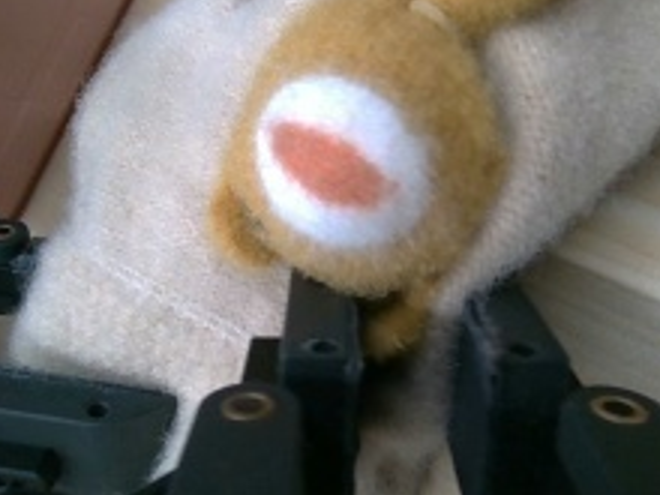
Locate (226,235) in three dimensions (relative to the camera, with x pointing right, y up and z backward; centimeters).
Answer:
(-1.7, 0.2, -10.8)

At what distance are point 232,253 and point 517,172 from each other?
47 mm

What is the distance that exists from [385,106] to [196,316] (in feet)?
0.169

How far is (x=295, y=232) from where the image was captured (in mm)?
85

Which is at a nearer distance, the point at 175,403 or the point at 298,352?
the point at 298,352

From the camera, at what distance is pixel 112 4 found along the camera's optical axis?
21.5cm

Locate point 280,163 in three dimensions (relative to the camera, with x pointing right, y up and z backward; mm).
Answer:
(-7, 12, -92)

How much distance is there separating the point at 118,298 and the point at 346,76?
6.1 cm

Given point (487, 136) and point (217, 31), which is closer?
point (487, 136)

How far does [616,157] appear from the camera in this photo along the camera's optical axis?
0.092 m

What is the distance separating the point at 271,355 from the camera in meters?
0.081

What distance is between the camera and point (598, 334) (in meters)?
0.099

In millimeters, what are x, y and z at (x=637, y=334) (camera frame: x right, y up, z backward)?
(45, -13, -95)

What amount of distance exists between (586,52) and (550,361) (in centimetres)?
4.5

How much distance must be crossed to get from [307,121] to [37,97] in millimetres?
154

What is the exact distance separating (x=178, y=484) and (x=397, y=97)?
5.5 centimetres

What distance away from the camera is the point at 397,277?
83 mm

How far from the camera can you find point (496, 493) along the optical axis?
0.072 m

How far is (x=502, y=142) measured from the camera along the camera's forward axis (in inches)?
3.55

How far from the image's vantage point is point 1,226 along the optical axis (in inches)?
5.66

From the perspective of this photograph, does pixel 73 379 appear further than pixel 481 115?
Yes
